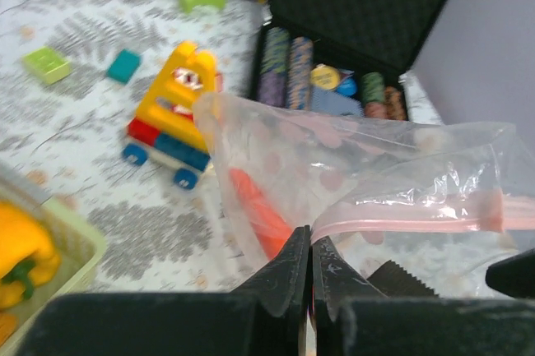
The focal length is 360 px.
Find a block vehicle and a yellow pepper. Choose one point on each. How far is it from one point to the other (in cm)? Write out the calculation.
Block vehicle: pixel (164, 137), depth ≈ 40.2 cm
Yellow pepper: pixel (11, 256), depth ≈ 27.0 cm
Difference in the image plane ≈ 12.8 cm
Depth difference = 40.2 − 27.0 = 13.2 cm
Distance = √(difference in the image plane² + depth difference²) = √(12.8² + 13.2²) = 18.4 cm
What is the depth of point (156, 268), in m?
0.379
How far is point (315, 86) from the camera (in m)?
0.589
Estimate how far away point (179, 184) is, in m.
0.426
